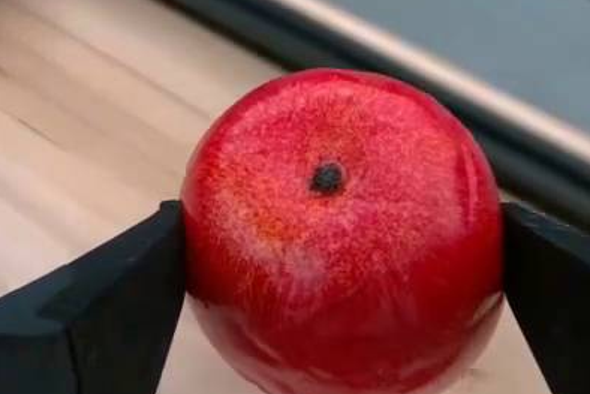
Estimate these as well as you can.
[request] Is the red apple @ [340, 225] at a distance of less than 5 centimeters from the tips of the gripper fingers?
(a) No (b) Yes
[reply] (b) Yes
